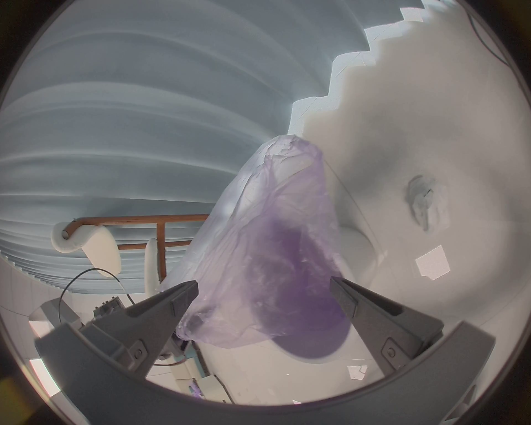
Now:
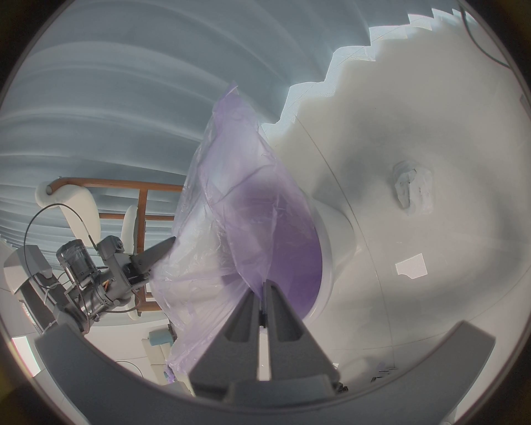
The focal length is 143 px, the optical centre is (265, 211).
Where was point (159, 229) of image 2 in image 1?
[177, 252]
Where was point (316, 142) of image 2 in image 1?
[327, 160]
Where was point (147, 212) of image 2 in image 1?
[165, 242]
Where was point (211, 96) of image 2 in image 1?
[215, 124]
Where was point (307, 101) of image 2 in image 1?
[312, 117]
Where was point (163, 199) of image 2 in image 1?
[179, 226]
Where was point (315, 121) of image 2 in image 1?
[323, 138]
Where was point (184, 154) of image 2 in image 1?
[196, 183]
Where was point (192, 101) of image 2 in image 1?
[197, 131]
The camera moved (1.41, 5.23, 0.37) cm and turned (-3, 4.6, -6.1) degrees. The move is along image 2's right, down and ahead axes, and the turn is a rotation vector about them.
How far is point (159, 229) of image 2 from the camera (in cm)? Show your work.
In image 1: (177, 252)
Lens distortion: too large to triangulate
Estimated depth ≈ 91.3 cm
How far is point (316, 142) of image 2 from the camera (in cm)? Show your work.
In image 1: (327, 160)
Lens distortion: too large to triangulate
Estimated depth ≈ 37.9 cm
